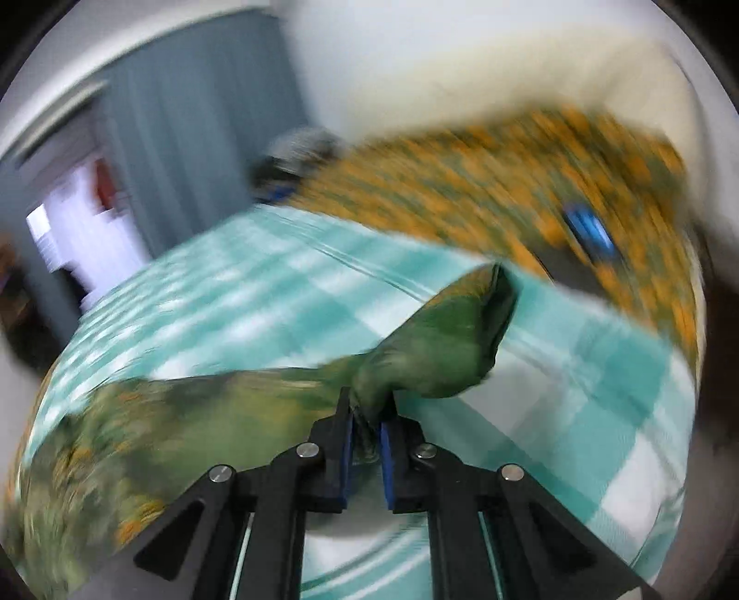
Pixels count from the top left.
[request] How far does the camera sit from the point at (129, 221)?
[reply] 183.0 centimetres.
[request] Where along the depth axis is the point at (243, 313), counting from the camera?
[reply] 48.7 centimetres.
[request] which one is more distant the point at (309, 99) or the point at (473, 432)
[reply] The point at (309, 99).
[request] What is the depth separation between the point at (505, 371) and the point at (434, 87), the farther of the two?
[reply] 51.1 centimetres.
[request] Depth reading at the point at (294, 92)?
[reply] 186.6 centimetres.
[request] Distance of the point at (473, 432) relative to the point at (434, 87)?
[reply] 108.1 centimetres.
